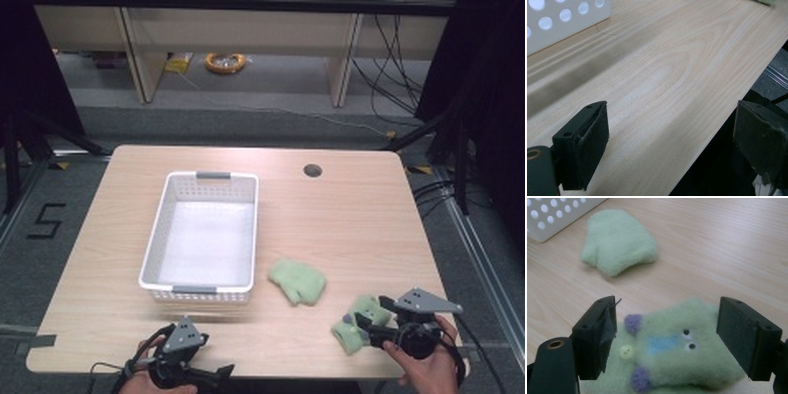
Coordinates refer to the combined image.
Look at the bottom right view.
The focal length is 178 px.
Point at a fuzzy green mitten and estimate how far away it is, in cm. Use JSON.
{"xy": [674, 348], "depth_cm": 13.5}
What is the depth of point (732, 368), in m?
0.123
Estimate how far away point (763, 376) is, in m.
0.070
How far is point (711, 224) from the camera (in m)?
0.244
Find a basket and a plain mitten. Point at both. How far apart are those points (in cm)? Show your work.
Basket: at (539, 217), depth ≈ 22.6 cm
Plain mitten: at (618, 240), depth ≈ 20.8 cm
Gap in the image plane ≈ 11.1 cm
Depth gap = 22.6 - 20.8 = 1.8 cm
Straight-line distance = √(gap in the image plane² + depth gap²) = √(11.1² + 1.8²) = 11.2 cm
